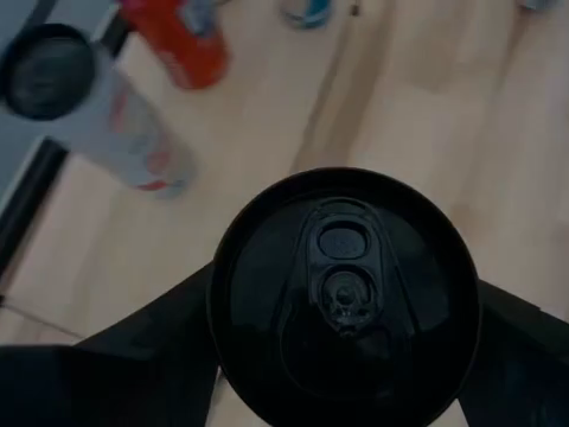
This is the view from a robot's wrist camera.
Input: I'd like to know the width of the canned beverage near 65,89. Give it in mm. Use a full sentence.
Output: The width of the canned beverage near 65,89 is 49 millimeters.
